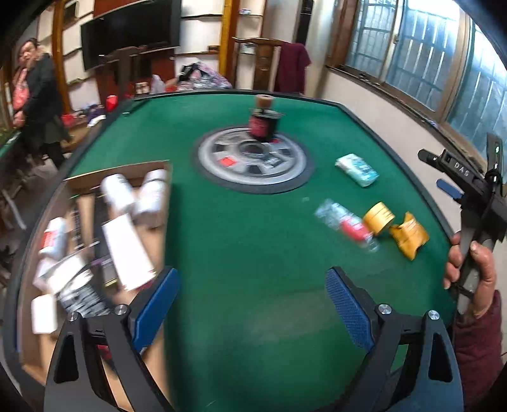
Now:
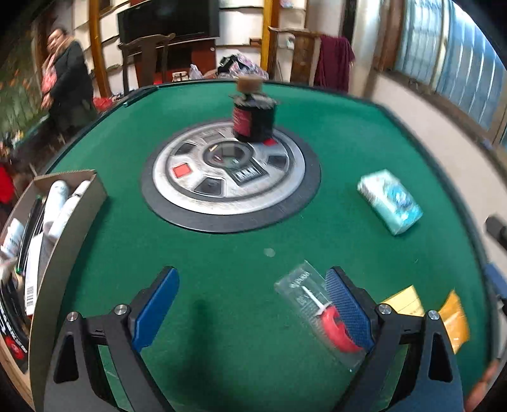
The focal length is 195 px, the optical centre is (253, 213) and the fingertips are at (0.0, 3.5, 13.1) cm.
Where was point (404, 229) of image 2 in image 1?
[369, 183]
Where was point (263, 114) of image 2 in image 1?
[272, 122]
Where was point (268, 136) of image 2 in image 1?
[273, 137]
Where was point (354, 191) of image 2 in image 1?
[333, 166]
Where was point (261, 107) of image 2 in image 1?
[274, 118]
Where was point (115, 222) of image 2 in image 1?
[193, 198]
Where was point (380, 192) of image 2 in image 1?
[350, 165]
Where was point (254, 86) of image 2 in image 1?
[269, 104]
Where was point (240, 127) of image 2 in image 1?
[259, 131]
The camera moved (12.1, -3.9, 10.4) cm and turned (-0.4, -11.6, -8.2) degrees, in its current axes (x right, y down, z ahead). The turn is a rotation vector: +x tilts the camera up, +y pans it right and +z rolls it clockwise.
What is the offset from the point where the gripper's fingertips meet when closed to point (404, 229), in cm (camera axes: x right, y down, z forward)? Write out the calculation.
Match in image 1: (369, 183)
Lens distortion: too large to triangulate
Depth by eye ≈ 16.7 cm
Right of the camera ≈ 16.8 cm
Down from the camera ≈ 1.8 cm
From the fingertips = (right, down, depth) − fingertips = (16.8, 1.8, 16.7) − (0.0, 3.5, 13.1) = (16.8, -1.7, 3.6) cm
Between the fingers? no
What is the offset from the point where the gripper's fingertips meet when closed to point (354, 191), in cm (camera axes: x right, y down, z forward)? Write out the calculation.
Match in image 1: (333, 166)
Lens distortion: too large to triangulate
Depth by eye ≈ 20.9 cm
Right of the camera ≈ 12.1 cm
Down from the camera ≈ -2.5 cm
From the fingertips = (right, down, depth) − fingertips = (12.1, -2.5, 20.9) − (0.0, 3.5, 13.1) = (12.1, -6.0, 7.8) cm
Between the fingers? no
